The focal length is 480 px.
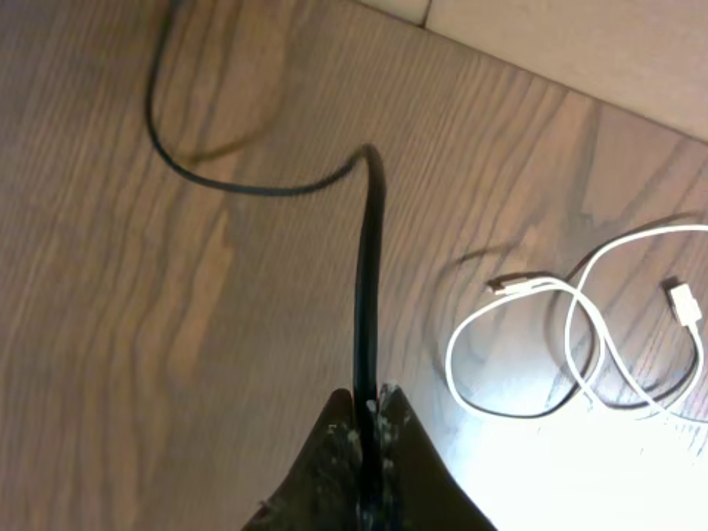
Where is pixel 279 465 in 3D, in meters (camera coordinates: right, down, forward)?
(-0.050, 0.134, 0.322)

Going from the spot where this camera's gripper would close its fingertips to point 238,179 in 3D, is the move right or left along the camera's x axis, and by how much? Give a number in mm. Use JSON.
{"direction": "left", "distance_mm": 76}

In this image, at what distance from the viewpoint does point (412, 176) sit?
0.311 metres

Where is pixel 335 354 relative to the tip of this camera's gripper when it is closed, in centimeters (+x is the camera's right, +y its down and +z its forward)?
(-1.3, 2.5, 22.3)

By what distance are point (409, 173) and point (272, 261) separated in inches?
4.20

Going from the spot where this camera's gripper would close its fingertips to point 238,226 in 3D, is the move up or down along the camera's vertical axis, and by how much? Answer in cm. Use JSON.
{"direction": "up", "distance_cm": 6.0}

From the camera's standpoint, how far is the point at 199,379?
0.320 m

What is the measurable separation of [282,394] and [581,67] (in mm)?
274

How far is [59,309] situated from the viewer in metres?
0.319

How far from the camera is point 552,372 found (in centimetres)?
31.5

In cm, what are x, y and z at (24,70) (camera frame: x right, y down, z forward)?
(-21.7, -12.9, 31.2)

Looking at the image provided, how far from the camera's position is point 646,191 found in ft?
1.013

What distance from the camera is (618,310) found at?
313mm

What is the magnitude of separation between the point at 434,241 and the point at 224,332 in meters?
0.151

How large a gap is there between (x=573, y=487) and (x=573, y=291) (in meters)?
0.133

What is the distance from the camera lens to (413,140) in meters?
0.310

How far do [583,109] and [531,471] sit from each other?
0.791 feet

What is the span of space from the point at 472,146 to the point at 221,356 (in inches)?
8.45

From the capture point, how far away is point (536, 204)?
0.310 meters

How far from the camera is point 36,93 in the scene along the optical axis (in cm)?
31.3

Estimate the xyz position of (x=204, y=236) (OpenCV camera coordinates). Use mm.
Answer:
(-98, -19, 316)

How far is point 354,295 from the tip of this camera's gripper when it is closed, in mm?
220
